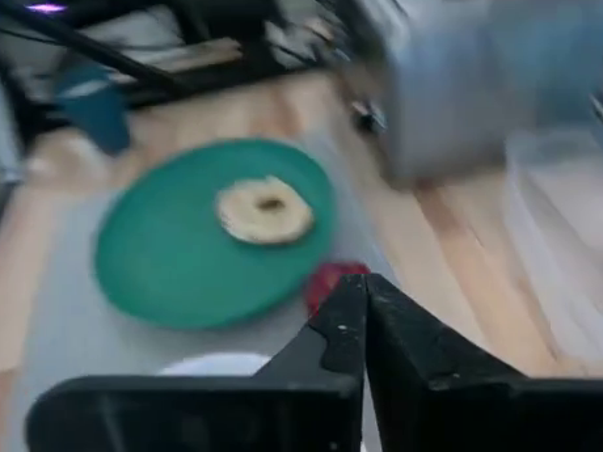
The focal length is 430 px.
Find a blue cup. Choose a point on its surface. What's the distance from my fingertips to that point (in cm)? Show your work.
Where the fingertips would meet: at (367, 291), depth: about 10.9 cm
Blue cup: at (89, 97), depth: about 53.9 cm
Forward = object depth - fingertip depth = 53.9 - 10.9 = 43.0 cm
Right of the fingertips: about -31.2 cm
Down from the fingertips: about -17.4 cm
Total distance = sqrt(forward^2 + right^2 + down^2) = sqrt(43.0^2 + (-31.2)^2 + (-17.4)^2) = 55.9 cm
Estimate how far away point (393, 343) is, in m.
0.072
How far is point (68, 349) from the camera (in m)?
0.404
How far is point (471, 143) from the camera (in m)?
0.453
